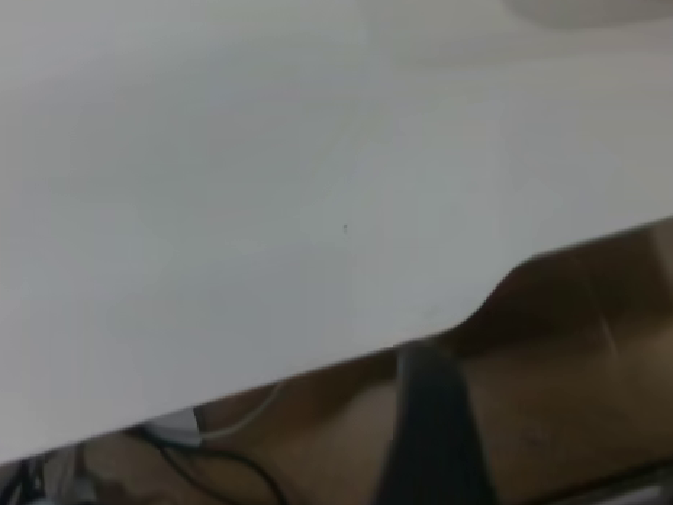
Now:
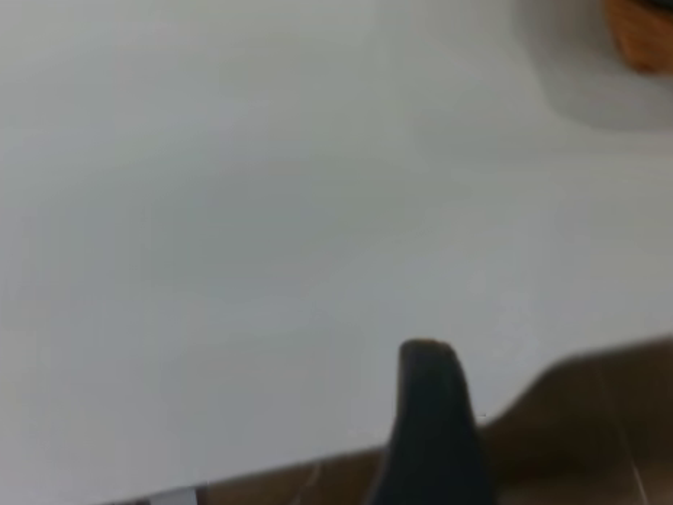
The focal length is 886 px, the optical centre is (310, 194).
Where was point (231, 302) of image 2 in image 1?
[207, 234]
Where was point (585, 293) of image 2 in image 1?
[551, 198]
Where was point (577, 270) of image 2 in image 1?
[544, 175]
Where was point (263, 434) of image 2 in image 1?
[250, 359]
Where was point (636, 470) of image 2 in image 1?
[605, 326]
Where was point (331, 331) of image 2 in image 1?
[308, 254]
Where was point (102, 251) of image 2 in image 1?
[73, 193]
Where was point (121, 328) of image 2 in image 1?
[101, 268]
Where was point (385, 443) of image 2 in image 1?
[367, 357]
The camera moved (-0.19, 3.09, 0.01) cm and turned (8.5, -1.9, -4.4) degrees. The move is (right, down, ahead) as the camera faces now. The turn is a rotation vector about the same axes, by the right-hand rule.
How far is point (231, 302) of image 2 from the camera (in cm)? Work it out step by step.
Match in image 1: (207, 234)
Lens distortion: small
Without the rotation = (207, 234) rotated by (-8.5, 1.9, 4.4) degrees = (227, 360)
Parallax in y = 360 - 302 = 58 px
Pixels from centre = 360 - 194 = 166 px
Depth = (focal length * move down - pixels from centre * move ahead) / parallax = (886 * 3.09 - 166 * 0.01) / 58 = (2737.74 - 1.66) / 58 = 2736.08 / 58 = 47.2 cm
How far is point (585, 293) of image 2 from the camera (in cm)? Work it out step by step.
Match in image 1: (551, 198)
Lens distortion: small
Without the rotation = (551, 198) rotated by (-8.5, 1.9, 4.4) degrees = (580, 351)
Parallax in y = 351 - 293 = 58 px
Pixels from centre = 351 - 194 = 157 px
Depth = (focal length * move down - pixels from centre * move ahead) / parallax = (886 * 3.09 - 157 * 0.01) / 58 = (2737.74 - 1.57) / 58 = 2736.17 / 58 = 47.2 cm
